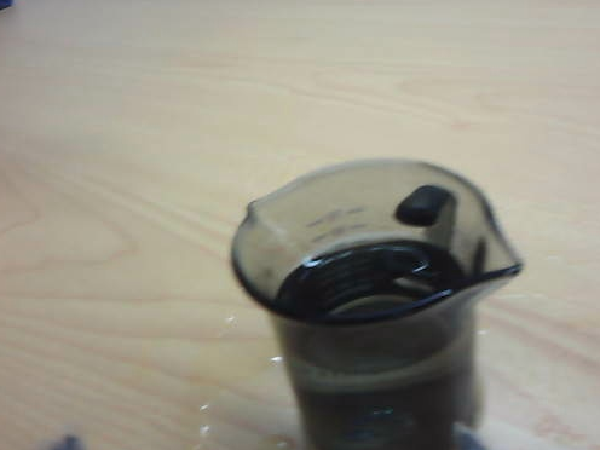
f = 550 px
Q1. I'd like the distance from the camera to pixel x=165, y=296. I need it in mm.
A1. 215 millimetres

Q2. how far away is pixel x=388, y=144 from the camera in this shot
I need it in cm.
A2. 27.7 centimetres

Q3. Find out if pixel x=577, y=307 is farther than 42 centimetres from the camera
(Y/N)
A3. N

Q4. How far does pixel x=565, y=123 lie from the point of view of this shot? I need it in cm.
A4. 26.0 centimetres

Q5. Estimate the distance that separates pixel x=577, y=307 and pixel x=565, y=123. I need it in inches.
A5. 4.8 inches

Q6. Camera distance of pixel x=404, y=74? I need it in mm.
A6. 343 millimetres

